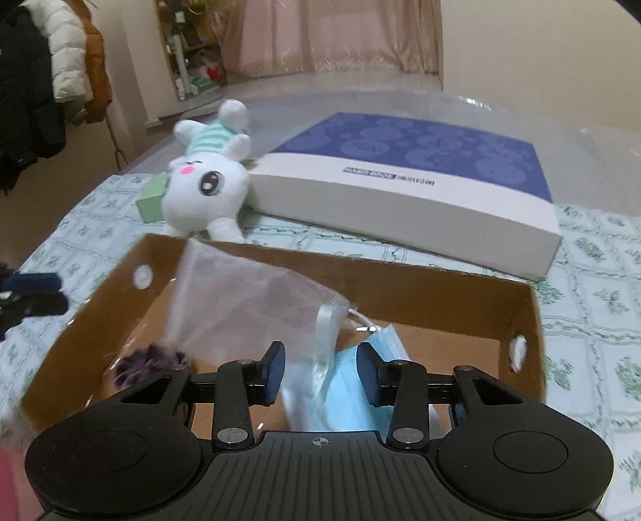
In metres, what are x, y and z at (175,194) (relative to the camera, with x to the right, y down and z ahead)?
(-0.162, -0.094, 0.302)

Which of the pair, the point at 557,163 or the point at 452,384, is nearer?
the point at 452,384

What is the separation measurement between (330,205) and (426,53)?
1.56 meters

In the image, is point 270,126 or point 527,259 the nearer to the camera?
point 527,259

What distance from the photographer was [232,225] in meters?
0.32

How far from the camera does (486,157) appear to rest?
307 mm

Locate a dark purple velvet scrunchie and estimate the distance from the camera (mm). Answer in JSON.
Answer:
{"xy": [145, 359], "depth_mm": 203}

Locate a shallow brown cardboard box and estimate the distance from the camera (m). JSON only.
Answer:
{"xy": [449, 291], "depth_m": 0.188}

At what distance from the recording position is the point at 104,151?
1.13m

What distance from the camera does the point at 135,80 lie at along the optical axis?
110.7 cm

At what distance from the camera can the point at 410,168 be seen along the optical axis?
0.30 meters

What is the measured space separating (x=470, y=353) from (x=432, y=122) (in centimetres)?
38.9

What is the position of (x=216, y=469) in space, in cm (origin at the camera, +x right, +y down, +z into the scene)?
(-1.9, 3.6, 4.6)

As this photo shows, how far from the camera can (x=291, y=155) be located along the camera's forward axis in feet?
1.17

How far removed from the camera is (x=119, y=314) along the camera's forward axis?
24.2 cm

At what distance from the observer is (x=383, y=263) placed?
0.19m

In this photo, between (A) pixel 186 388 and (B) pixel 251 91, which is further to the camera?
(B) pixel 251 91

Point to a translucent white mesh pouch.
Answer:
(248, 304)

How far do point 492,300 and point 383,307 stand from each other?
0.08m

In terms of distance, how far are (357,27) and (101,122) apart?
1482 mm
